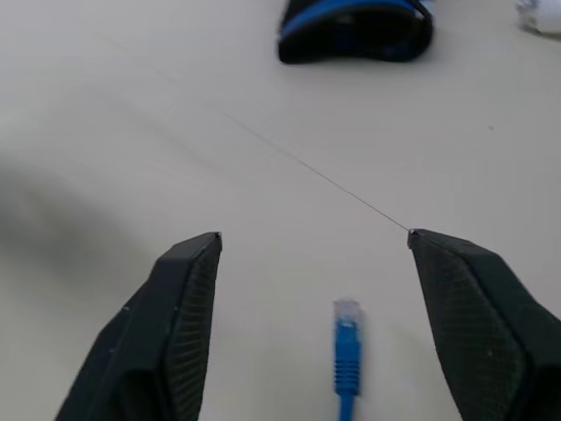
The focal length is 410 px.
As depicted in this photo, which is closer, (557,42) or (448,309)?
(448,309)

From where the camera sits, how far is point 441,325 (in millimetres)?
84

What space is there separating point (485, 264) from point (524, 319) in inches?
0.53

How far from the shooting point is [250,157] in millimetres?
278

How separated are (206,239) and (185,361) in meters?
0.03

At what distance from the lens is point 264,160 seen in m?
0.28

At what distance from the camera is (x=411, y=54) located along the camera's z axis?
14.08 inches

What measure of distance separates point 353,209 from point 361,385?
10.5 cm

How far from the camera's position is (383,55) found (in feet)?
1.17

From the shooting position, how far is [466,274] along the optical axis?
0.07 meters

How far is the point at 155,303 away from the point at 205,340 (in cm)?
1.6

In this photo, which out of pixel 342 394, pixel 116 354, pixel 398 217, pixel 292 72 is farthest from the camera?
pixel 292 72

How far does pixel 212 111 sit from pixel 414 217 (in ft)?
0.59

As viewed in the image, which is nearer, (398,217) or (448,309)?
(448,309)

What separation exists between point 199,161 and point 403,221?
0.461ft

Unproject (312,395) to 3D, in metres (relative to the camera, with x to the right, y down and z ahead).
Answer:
(0.013, 0.072, 0.157)

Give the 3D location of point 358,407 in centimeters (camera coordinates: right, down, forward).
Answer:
(3.0, 7.6, 15.6)

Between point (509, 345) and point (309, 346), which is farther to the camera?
point (309, 346)

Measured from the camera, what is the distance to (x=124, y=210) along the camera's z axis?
24.5 centimetres

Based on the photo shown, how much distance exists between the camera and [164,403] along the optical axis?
6.0 cm

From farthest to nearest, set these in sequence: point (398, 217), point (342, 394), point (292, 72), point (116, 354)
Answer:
point (292, 72), point (398, 217), point (342, 394), point (116, 354)

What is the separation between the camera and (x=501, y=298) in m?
0.07

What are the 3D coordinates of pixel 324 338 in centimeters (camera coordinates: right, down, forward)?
(1.9, 5.5, 17.3)
